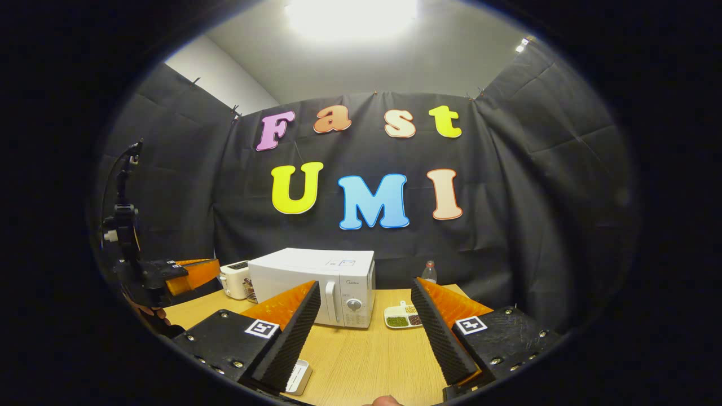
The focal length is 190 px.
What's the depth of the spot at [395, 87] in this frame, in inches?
About 77.9 inches.

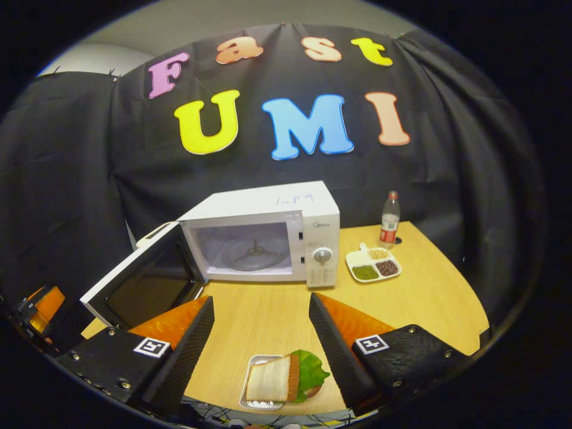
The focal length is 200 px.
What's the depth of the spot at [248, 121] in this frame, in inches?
About 27.5 inches.

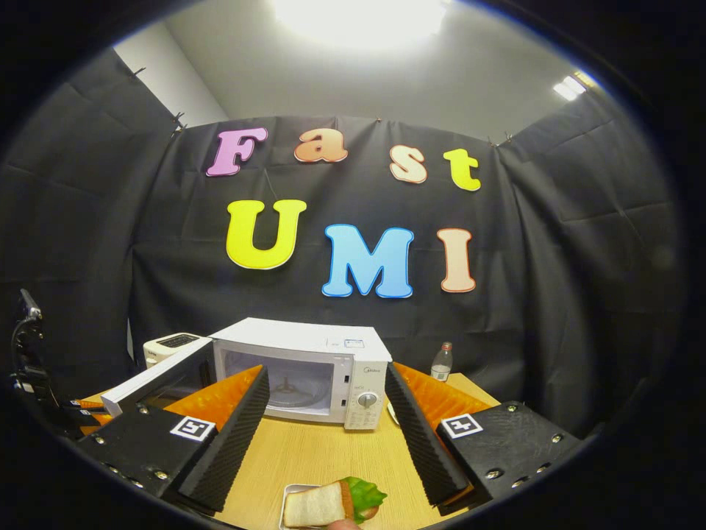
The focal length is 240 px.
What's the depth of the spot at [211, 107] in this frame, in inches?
About 64.3 inches.

